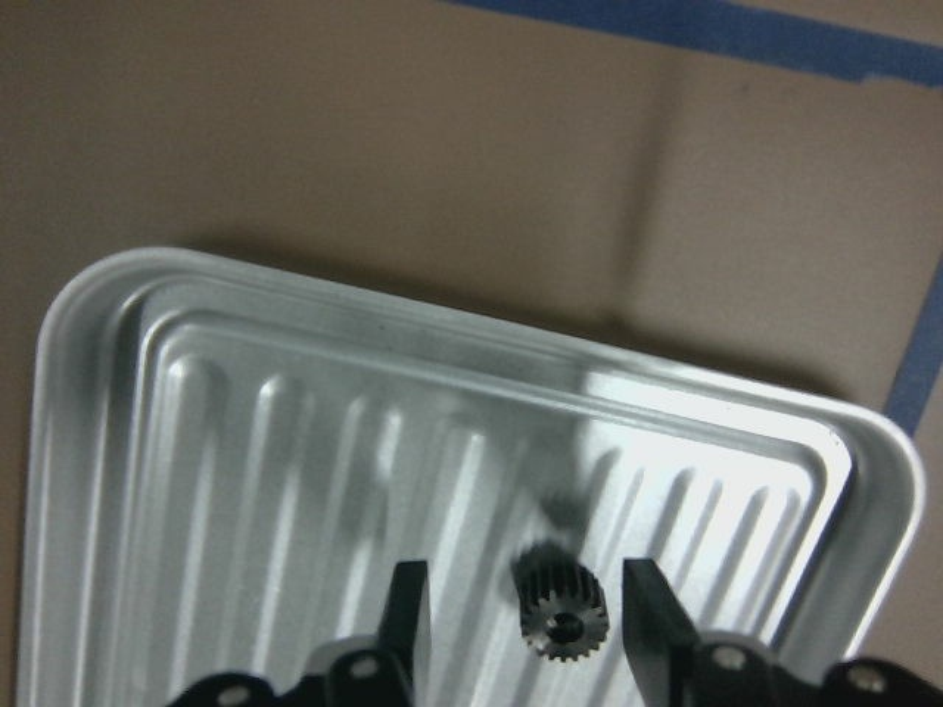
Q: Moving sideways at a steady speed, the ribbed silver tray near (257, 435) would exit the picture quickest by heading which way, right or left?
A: Left
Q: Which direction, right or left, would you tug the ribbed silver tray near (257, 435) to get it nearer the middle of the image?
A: Right
